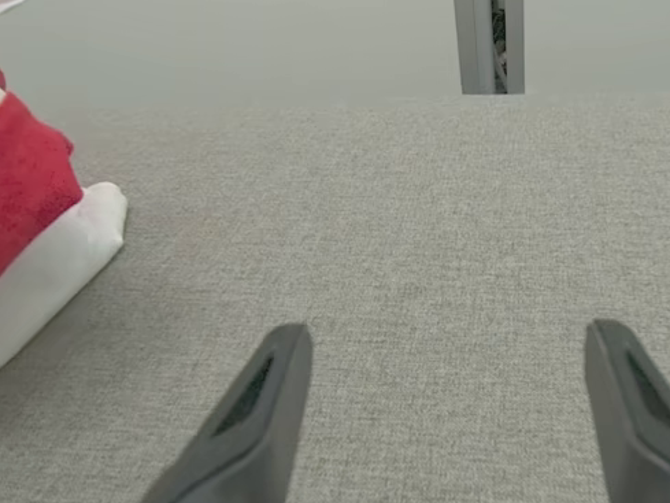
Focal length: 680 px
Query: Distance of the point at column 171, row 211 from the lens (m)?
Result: 0.319
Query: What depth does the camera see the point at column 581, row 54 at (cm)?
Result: 65.2
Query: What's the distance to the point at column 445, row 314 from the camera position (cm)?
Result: 22.9
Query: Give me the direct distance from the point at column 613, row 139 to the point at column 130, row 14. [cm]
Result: 57.2
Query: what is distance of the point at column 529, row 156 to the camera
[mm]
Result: 316
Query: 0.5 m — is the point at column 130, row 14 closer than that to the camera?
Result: no
